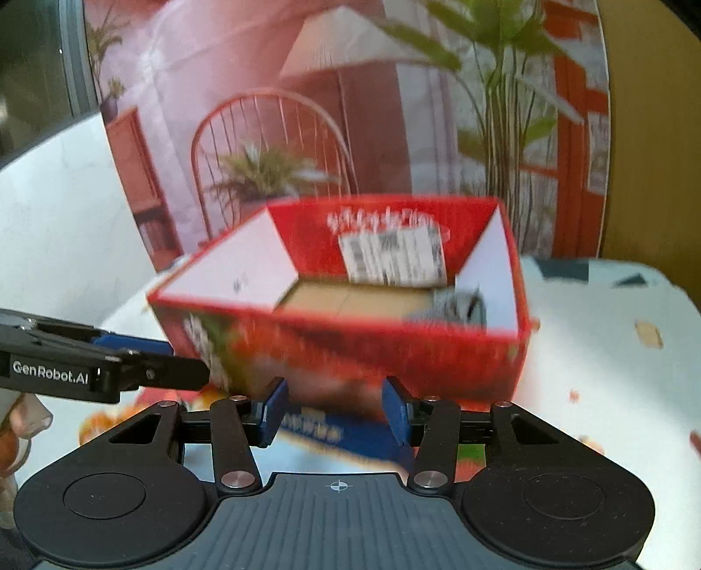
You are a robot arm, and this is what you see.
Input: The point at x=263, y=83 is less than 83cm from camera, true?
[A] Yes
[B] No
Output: A
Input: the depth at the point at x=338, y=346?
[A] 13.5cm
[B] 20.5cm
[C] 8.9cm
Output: B
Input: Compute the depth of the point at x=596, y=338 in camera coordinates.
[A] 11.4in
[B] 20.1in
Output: A
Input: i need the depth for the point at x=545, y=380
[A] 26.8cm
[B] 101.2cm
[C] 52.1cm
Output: A
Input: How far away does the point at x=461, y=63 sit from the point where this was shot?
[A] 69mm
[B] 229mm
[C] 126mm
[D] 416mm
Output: D
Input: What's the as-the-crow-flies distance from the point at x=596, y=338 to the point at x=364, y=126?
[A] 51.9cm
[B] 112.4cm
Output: A
